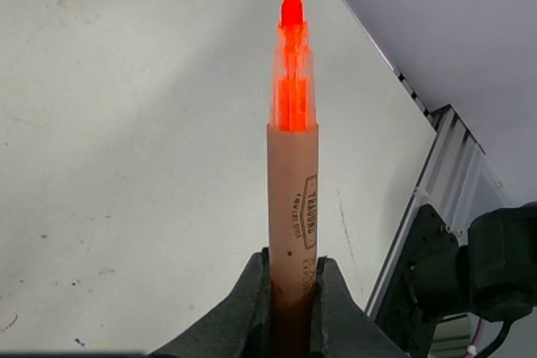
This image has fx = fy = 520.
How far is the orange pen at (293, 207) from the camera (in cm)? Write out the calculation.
Actual span ~ 1.0 cm
Edge pixels: (269, 207), (316, 207)
Span in pixels = 316 - 269 = 47 px
Distance from the camera = focal length * actual span / span in pixels = 520 * 1.0 / 47 = 11.1 cm
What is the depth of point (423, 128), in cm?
64.3
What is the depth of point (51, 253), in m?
0.293
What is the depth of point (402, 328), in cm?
48.0
